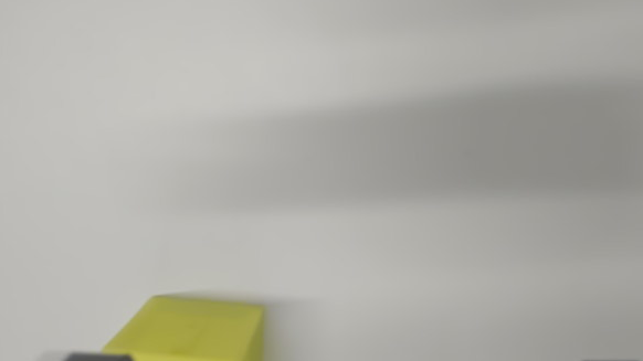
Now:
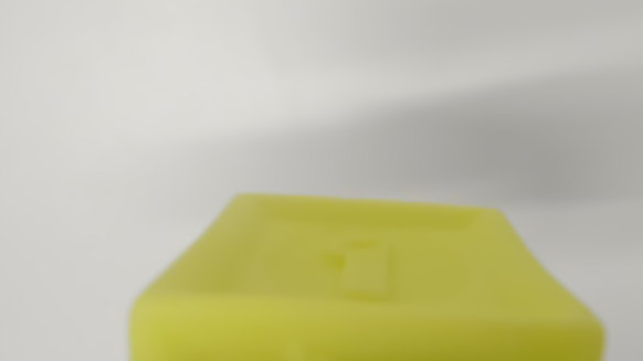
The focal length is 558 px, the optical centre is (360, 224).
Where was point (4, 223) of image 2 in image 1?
out of view
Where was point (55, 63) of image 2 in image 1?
out of view
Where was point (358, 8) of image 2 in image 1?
[192, 207]
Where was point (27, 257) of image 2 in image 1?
out of view
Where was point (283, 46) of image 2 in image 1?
[115, 240]
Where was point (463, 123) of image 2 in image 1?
[305, 317]
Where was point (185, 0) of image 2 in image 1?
[12, 193]
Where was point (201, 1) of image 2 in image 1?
[29, 195]
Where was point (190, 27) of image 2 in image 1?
[18, 218]
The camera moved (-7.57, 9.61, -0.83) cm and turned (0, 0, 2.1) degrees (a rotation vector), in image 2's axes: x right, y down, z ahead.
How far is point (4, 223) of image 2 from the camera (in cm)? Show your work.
In image 1: out of view, so can't triangulate
Depth ≈ 29.8 cm
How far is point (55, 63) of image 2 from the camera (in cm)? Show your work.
In image 1: out of view, so can't triangulate
Depth ≈ 27.1 cm
